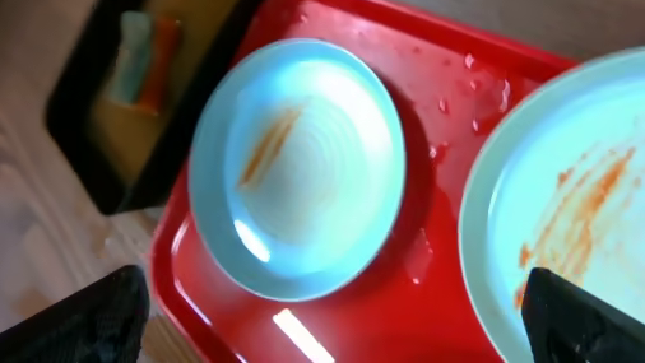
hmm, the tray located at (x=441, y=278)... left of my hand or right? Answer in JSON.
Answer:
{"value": "right"}
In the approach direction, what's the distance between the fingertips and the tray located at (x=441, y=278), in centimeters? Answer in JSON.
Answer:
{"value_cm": 12.0}
